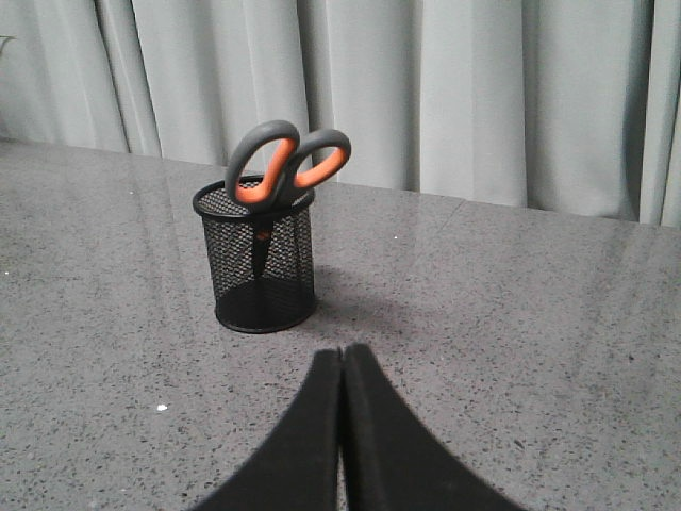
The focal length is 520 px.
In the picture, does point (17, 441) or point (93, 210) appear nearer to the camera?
point (17, 441)

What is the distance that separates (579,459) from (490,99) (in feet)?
1.346

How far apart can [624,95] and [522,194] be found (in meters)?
0.145

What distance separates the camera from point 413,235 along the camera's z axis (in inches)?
21.43

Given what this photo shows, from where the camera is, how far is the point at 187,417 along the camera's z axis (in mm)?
315

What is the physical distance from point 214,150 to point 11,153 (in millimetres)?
363

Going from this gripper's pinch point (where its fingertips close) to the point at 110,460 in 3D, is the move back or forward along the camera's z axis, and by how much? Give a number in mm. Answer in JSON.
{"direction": "forward", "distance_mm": 171}

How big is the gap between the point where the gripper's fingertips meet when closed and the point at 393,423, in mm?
37

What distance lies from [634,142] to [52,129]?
90.8 centimetres

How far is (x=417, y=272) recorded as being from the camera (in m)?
0.475

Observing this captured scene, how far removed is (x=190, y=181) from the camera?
2.376 ft

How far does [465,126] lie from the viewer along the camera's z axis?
0.607 m

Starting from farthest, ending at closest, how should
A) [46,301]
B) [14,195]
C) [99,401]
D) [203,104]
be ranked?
[203,104] → [14,195] → [46,301] → [99,401]

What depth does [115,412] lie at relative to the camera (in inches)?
12.66

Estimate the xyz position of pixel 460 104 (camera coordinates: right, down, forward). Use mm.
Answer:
(133, -160, 601)

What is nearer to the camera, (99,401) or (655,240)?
(99,401)

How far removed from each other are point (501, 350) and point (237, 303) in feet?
0.659

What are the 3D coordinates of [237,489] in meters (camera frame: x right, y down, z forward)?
(-0.013, 0.030, 0.065)

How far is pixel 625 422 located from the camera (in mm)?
303

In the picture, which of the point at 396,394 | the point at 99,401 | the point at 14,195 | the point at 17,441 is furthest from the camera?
the point at 14,195

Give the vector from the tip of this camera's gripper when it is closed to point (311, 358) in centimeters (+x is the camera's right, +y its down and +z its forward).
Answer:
(-2.4, 4.8, 24.7)

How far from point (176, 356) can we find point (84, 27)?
0.642 m

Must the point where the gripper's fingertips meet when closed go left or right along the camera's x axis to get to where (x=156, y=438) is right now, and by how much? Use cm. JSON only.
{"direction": "left", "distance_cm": 10.9}

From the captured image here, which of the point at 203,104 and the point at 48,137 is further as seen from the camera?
the point at 48,137

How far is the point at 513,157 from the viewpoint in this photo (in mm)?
607

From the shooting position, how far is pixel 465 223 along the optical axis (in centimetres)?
57.0

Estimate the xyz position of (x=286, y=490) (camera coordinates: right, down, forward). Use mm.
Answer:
(-7, 30, 65)
